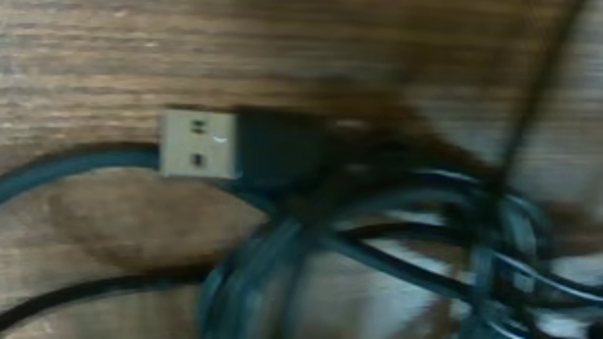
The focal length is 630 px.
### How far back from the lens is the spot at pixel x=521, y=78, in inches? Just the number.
5

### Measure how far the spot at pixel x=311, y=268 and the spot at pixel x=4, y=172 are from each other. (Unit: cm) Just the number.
6

